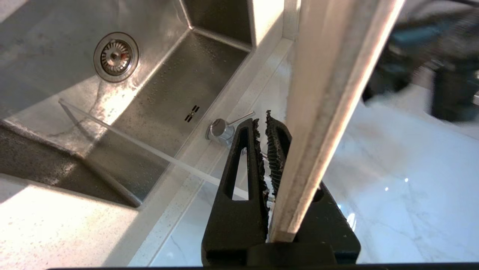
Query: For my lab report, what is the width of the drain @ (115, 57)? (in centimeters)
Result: 10.7
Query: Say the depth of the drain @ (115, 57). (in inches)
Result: 21.8
